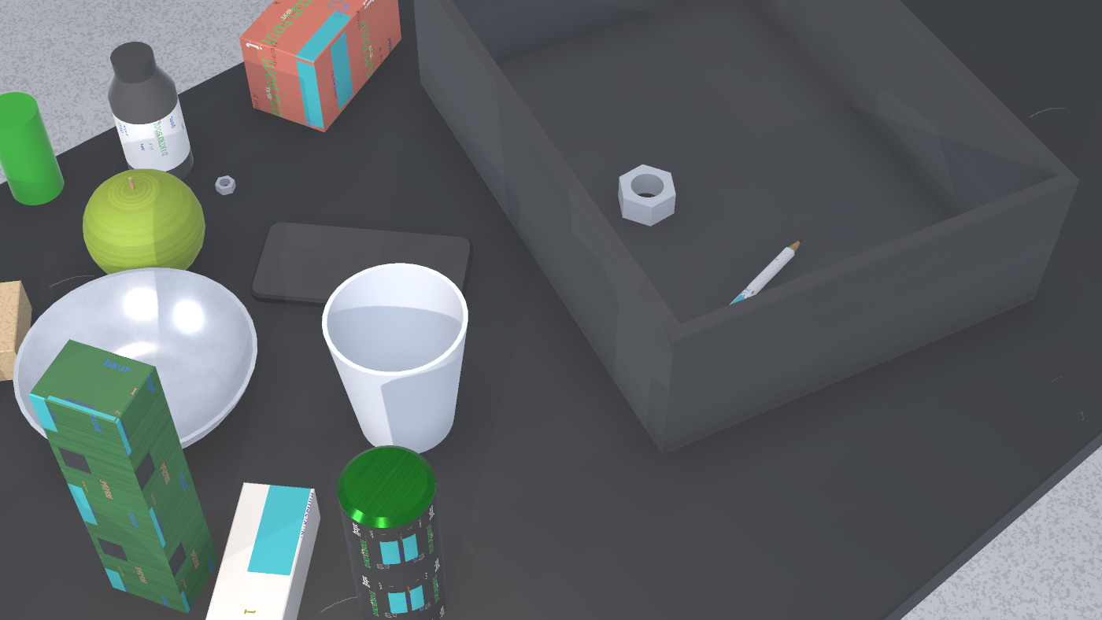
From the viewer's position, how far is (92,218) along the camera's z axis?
103.7 centimetres

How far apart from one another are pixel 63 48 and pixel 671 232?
175.1 cm

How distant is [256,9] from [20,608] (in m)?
1.85

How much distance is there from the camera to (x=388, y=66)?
4.041ft

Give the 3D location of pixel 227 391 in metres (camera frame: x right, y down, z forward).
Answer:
(-0.213, 0.054, 1.003)

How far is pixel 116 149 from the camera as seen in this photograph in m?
1.17

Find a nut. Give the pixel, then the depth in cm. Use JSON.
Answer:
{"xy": [648, 185], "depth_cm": 113.1}

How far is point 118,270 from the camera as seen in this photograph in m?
1.04

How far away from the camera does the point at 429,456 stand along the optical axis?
98.9 centimetres

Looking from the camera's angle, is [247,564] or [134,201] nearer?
[247,564]

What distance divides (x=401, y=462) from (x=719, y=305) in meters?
0.33

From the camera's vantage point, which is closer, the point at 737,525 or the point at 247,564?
the point at 247,564

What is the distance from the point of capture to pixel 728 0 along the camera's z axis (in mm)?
1282

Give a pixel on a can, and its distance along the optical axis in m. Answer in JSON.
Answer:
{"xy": [393, 534], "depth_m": 0.810}

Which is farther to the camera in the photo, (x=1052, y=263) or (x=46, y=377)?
(x=1052, y=263)

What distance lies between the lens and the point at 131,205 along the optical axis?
1029mm

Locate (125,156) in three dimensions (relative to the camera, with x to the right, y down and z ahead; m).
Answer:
(-0.319, -0.115, 1.139)

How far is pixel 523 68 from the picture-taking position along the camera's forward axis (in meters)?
1.23

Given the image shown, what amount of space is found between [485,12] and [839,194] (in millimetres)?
308
